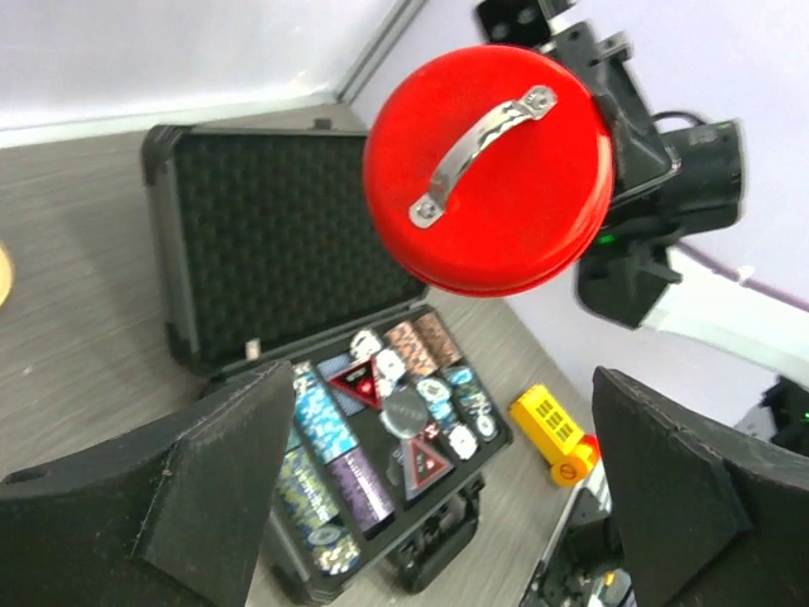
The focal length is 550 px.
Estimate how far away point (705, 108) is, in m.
0.73
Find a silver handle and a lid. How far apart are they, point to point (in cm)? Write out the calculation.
Silver handle: pixel (522, 110), depth ≈ 21.1 cm
Lid: pixel (488, 152), depth ≈ 21.6 cm
Difference in the image plane ≈ 2.0 cm
Depth difference = 21.6 - 21.1 = 0.5 cm
Straight-line distance = √(difference in the image plane² + depth difference²) = √(2.0² + 0.5²) = 2.1 cm
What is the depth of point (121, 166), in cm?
59.3
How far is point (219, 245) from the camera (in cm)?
48.3
